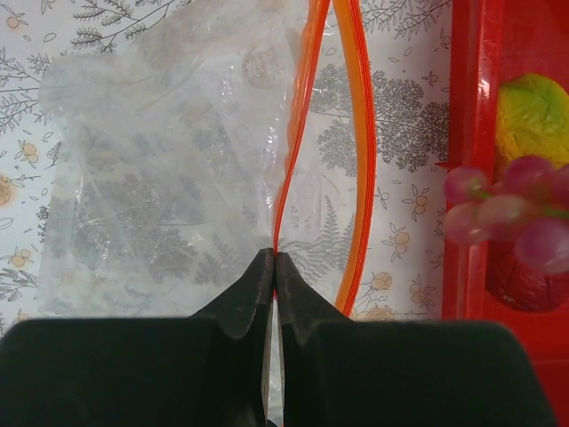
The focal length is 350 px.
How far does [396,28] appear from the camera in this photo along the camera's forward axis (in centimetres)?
26.3

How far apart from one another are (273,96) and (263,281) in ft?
0.684

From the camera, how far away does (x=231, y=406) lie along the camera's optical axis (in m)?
0.049

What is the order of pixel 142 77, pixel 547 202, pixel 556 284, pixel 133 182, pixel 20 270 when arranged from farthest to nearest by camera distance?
1. pixel 20 270
2. pixel 133 182
3. pixel 142 77
4. pixel 556 284
5. pixel 547 202

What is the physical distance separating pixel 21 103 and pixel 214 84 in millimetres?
161

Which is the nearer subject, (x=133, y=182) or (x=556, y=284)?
(x=556, y=284)

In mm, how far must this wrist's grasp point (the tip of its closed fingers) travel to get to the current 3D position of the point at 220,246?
170

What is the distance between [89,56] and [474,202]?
292 millimetres

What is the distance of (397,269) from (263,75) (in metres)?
0.203

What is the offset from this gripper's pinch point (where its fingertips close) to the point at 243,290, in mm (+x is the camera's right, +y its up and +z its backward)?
(-8, -2, 52)

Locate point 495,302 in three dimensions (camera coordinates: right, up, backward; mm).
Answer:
(199, -78, -314)

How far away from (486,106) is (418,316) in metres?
0.200

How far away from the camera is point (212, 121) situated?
0.284 meters

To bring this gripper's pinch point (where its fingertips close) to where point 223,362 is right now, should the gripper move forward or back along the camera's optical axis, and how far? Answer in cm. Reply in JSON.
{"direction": "back", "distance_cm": 10.9}

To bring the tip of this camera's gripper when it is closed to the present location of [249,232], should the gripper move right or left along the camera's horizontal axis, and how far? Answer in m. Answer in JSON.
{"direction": "left", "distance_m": 0.023}

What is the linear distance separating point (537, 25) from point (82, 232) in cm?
40.5

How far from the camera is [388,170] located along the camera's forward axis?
0.955 ft

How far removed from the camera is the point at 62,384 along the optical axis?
0.095 feet

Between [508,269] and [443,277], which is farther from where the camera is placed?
[443,277]

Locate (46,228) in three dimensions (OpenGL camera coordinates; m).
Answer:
(-0.208, -0.010, -0.311)

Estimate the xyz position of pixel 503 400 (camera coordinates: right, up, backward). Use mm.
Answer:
(19, -15, -28)

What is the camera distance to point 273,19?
0.264 metres

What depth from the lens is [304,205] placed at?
0.300 metres

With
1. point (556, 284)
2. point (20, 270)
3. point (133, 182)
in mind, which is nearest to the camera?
point (556, 284)

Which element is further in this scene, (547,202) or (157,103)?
(157,103)

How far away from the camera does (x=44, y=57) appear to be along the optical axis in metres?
0.274

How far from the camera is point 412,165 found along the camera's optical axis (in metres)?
0.290
